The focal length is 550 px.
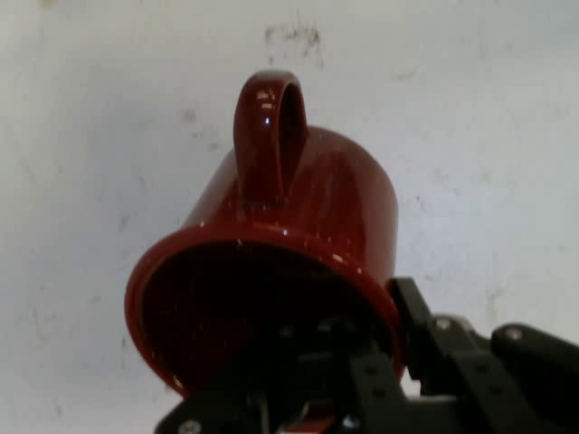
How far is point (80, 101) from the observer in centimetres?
36.6

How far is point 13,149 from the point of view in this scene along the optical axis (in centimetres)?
36.5

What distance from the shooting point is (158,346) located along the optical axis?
18.6cm

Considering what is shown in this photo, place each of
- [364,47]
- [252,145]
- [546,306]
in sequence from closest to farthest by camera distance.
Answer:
[252,145], [546,306], [364,47]

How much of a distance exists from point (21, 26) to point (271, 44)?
178 millimetres

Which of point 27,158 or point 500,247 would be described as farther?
point 27,158

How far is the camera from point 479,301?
0.304 meters

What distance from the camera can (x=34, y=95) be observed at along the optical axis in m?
0.371

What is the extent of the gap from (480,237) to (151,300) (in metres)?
0.202

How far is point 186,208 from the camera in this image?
0.340 m

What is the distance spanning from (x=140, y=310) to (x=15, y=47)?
0.959 ft

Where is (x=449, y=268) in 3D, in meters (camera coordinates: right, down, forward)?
(0.090, 0.030, 0.310)

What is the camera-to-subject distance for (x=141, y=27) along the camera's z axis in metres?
0.371

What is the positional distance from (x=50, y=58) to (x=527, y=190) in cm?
31.8

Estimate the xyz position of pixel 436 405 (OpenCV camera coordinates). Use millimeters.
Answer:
(28, 37, 107)

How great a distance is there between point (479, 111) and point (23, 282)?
298mm

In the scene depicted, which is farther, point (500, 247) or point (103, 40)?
point (103, 40)

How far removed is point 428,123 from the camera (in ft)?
1.076

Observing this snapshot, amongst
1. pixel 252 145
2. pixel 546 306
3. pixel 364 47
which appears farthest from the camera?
pixel 364 47

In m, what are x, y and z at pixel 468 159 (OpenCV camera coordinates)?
(0.104, -0.033, 0.320)

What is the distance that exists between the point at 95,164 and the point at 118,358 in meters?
0.124

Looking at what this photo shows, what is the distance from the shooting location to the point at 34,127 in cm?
36.6

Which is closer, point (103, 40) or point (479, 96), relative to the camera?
point (479, 96)
